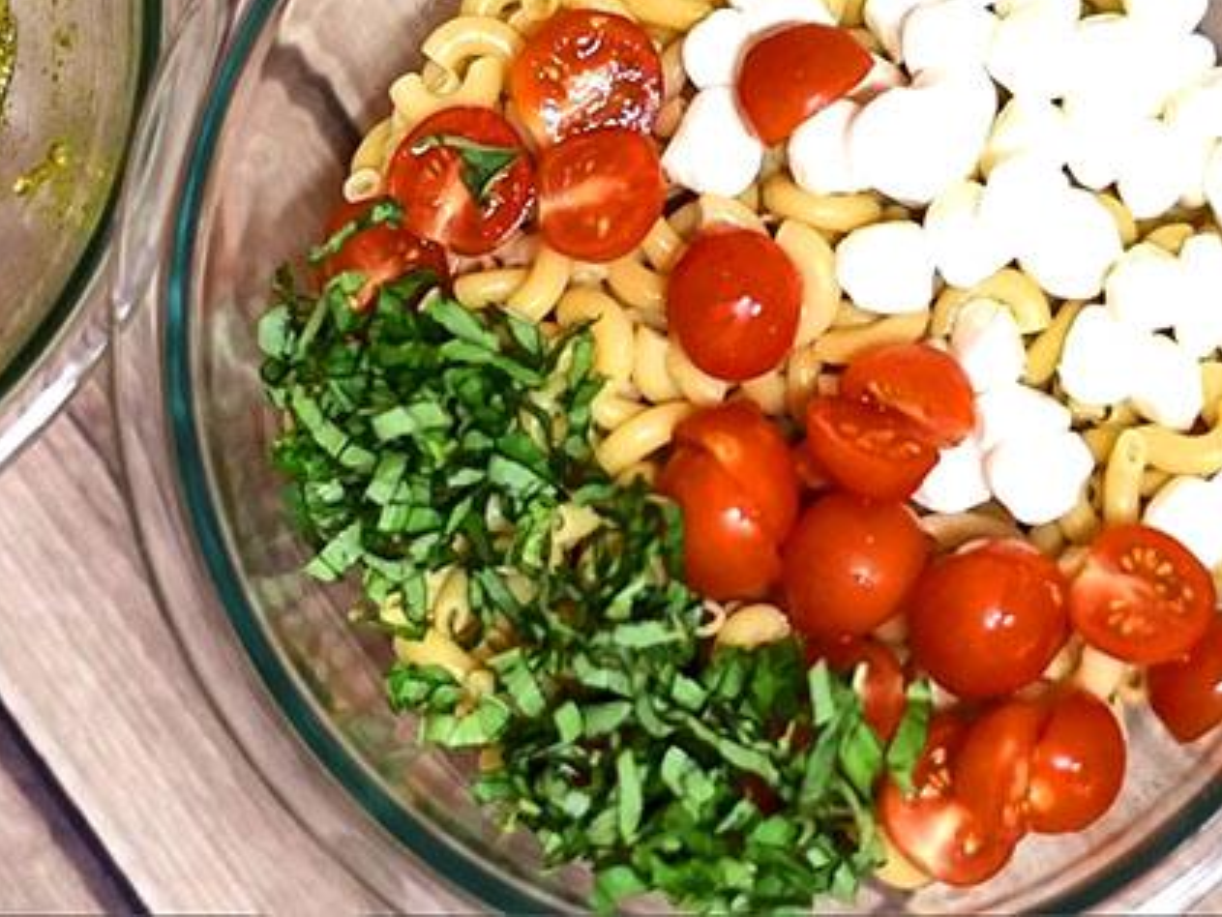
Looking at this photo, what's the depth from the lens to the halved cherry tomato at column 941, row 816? The depth is 593 mm.
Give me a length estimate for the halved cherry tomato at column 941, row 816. Maybe 28 mm.
